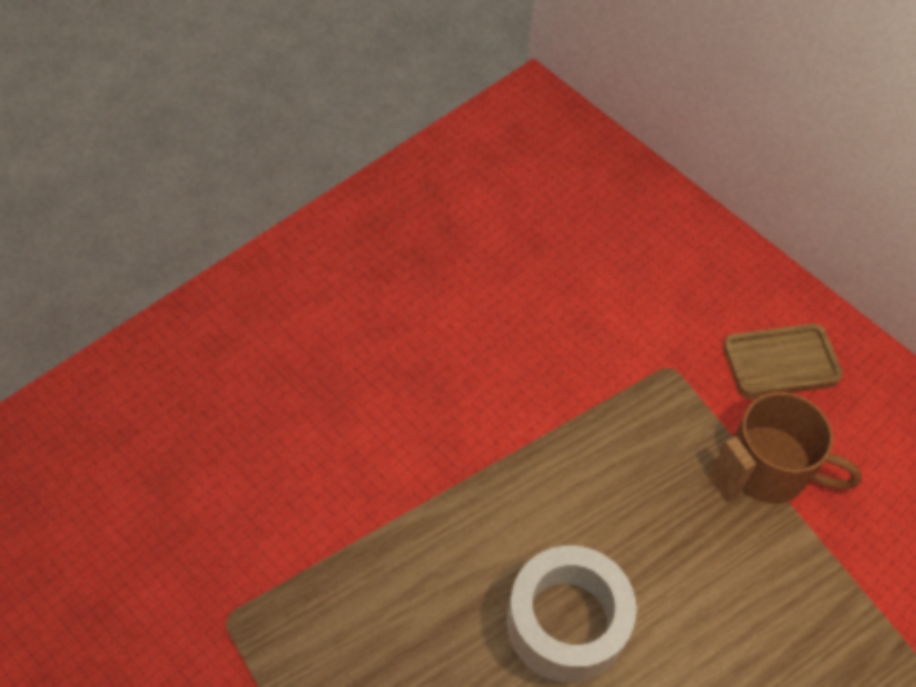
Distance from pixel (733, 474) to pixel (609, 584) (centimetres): 17
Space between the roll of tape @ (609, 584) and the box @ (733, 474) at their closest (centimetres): 15
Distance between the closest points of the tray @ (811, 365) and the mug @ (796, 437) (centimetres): 4
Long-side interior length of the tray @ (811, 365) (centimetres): 10
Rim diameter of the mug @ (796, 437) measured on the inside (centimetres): 8
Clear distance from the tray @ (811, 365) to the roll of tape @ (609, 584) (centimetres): 27
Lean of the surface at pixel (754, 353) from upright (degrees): 90
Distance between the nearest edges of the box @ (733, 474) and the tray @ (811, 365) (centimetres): 10
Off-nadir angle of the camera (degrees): 33
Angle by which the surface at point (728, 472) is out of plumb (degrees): 0
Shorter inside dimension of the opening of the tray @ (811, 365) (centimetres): 6
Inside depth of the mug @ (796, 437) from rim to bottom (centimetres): 7
